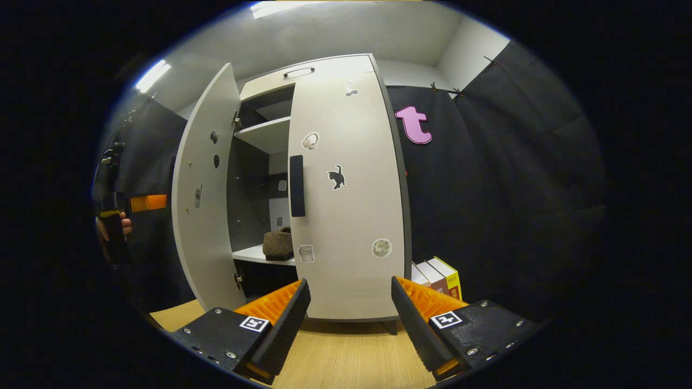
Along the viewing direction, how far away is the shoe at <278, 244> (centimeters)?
40.9 cm.
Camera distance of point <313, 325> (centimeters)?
45.5 cm.
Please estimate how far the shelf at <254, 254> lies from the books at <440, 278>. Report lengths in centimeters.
54.7 cm.
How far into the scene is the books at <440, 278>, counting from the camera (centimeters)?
34.3 cm.
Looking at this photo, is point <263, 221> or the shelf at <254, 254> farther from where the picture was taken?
Point <263, 221>.
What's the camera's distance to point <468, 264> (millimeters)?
730 mm.
